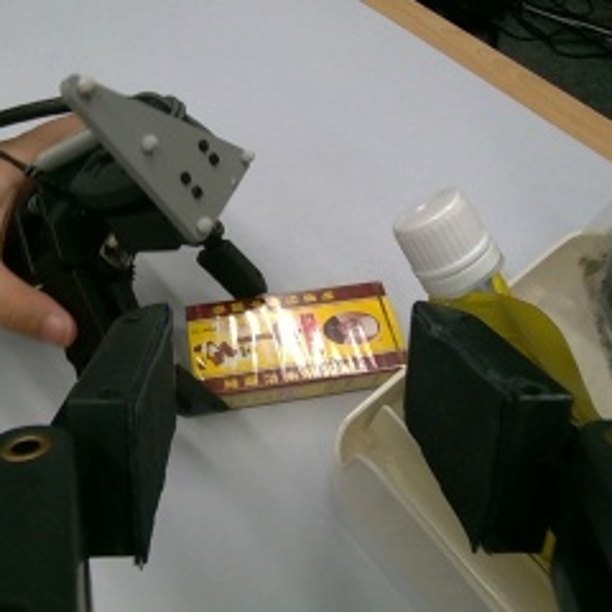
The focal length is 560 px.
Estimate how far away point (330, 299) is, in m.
0.33
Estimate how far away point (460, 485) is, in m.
0.08
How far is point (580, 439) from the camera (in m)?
0.07
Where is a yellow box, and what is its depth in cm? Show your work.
Position in the image: (284, 348)
Edge pixels: (193, 359), (397, 330)
Size in the image = √((397 − 193)² + (359 − 330)²) = 206 px
Physical size ≈ 11.8 cm
Depth = focal length × physical size ÷ size in the image = 560 × 11.8 ÷ 206 = 32.1 cm
